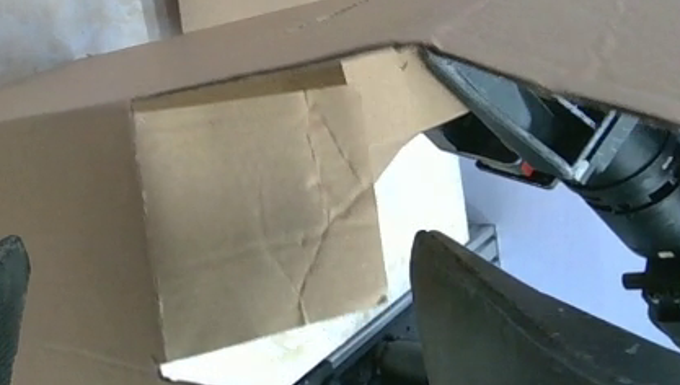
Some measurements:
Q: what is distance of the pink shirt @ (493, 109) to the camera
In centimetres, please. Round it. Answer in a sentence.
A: I can't answer that: there isn't a pink shirt in the photo.
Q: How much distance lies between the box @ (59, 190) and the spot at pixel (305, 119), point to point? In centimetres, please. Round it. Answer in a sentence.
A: Between the box @ (59, 190) and the spot at pixel (305, 119), the distance is 6 cm.
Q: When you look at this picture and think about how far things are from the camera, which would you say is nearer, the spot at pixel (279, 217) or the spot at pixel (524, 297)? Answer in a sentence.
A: Between the spot at pixel (279, 217) and the spot at pixel (524, 297), the one that comes first in depth is the spot at pixel (524, 297).
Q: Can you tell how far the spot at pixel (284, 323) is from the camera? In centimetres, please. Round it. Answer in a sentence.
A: The camera sees the spot at pixel (284, 323) at a depth of 17 cm.
